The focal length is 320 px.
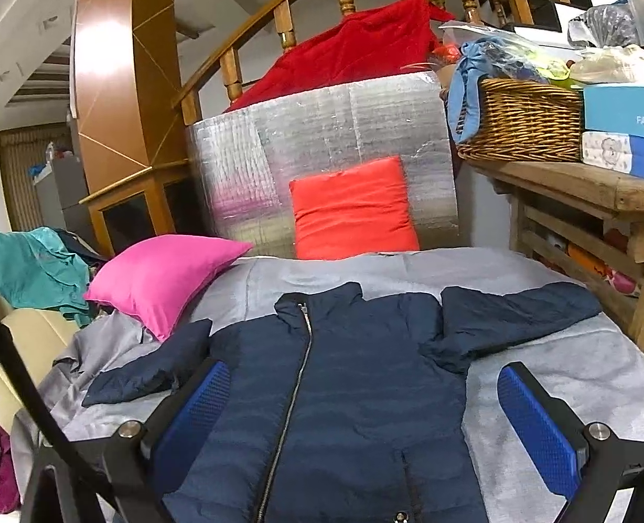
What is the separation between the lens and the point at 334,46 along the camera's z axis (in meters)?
0.977

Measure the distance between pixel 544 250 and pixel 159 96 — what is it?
61.67 inches

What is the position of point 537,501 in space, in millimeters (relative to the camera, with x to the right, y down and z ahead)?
(201, 238, 195)

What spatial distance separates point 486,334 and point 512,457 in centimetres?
18.0

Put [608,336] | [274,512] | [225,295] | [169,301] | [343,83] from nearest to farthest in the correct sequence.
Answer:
1. [274,512]
2. [608,336]
3. [169,301]
4. [225,295]
5. [343,83]

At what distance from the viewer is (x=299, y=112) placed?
1.072 metres

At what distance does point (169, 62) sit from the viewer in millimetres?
1102

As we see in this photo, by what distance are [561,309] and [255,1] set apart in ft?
14.049

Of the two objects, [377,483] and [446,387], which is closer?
[377,483]

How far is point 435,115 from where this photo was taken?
3.202 feet

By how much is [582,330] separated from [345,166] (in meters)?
0.934

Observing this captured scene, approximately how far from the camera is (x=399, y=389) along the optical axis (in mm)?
402

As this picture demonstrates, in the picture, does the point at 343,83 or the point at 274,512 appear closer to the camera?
the point at 274,512

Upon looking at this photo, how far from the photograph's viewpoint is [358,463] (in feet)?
1.011

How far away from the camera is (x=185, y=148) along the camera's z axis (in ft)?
4.093

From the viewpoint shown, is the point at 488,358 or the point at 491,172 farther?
the point at 491,172

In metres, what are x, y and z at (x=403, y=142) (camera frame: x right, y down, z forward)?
(0.277, -0.421, 1.055)

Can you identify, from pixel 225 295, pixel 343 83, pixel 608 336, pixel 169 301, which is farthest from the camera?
pixel 343 83

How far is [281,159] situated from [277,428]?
978 mm

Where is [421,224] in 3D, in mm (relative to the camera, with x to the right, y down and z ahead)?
(367, -140, 1152)

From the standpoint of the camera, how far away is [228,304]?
2.653 feet

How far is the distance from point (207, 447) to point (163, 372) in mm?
164

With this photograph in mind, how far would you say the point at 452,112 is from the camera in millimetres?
674
